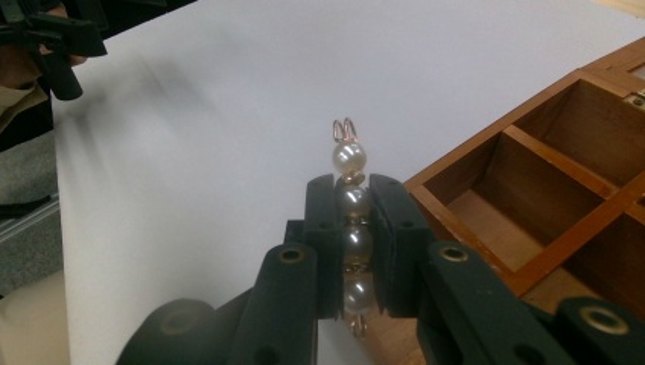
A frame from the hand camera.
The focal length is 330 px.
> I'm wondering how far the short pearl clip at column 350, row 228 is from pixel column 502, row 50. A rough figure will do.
28 centimeters
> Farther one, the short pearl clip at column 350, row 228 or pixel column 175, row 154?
pixel column 175, row 154
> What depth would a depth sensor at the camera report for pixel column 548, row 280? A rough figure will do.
17 centimeters
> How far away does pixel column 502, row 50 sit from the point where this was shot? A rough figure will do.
29 centimeters
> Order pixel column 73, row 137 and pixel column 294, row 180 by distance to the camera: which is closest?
pixel column 294, row 180
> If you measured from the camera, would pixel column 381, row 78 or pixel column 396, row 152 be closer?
pixel column 396, row 152
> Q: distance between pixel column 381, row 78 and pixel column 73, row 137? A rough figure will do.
30 centimeters
